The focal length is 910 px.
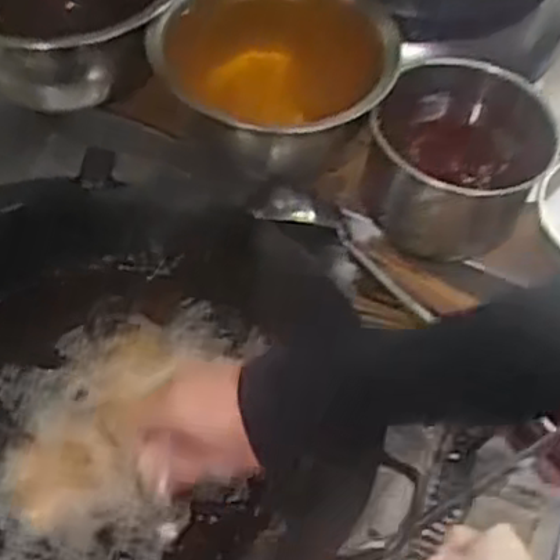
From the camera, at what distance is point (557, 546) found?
2.800ft

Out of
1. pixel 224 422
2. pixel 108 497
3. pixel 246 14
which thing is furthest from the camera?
pixel 246 14

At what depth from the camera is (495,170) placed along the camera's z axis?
3.208ft

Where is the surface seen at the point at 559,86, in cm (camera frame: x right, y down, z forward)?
(37.4, -25.9, 125.7)

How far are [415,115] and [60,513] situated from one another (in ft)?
1.876

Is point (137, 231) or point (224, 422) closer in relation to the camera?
point (224, 422)

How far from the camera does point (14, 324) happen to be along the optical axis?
86.4cm

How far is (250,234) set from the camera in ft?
2.891

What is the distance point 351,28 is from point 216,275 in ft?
1.190

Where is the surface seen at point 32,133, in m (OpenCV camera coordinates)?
(-0.310, -0.184, 1.137)

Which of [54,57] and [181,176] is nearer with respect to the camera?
[54,57]

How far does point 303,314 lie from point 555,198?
0.926ft

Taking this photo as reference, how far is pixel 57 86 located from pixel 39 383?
369 mm

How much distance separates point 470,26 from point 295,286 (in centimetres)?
41.9

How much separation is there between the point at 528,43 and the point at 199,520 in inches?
29.53

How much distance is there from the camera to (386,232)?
0.978m

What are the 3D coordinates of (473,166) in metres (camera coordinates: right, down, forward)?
(0.204, -0.119, 0.980)

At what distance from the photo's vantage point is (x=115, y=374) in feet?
2.681

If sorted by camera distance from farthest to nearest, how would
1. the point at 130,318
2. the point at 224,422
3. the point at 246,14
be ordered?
the point at 246,14 > the point at 130,318 > the point at 224,422

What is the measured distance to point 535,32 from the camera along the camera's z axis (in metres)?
1.164

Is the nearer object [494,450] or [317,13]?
[494,450]

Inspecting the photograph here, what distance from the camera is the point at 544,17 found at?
1.158m

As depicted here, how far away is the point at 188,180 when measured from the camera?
3.657 feet
